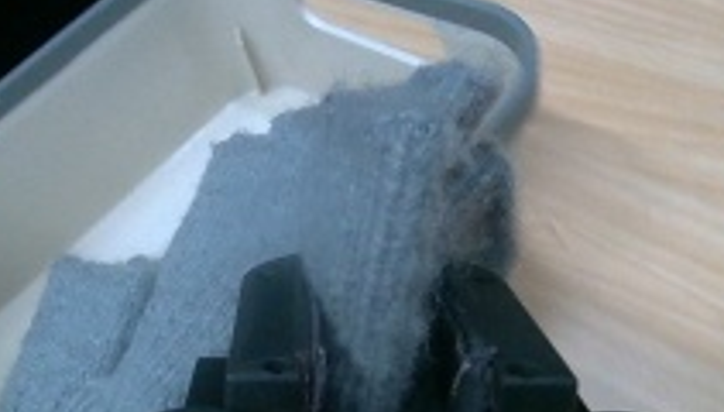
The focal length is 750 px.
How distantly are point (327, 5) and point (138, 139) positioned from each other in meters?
0.112

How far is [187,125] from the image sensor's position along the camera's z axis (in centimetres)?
38.5

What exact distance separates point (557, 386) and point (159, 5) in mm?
317

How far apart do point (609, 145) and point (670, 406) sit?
12.4 centimetres

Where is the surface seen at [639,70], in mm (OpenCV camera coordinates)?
(127, -61, 365)

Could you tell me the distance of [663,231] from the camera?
0.306 m

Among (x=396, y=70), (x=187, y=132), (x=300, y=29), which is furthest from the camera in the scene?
(x=187, y=132)

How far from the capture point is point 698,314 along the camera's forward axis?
0.280 m

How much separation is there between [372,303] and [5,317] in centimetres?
29.8

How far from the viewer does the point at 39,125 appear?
1.058ft

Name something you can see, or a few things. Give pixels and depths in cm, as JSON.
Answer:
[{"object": "grey-rimmed plastic tub", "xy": [132, 97], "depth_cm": 35.4}]

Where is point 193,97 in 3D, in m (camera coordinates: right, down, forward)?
(-0.087, -0.055, 0.382)

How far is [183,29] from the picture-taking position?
1.191ft

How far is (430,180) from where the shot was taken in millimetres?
98

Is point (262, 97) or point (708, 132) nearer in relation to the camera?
point (708, 132)

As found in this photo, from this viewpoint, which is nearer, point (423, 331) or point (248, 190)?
point (423, 331)

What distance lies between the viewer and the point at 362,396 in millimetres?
86

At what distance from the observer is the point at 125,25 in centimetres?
33.9
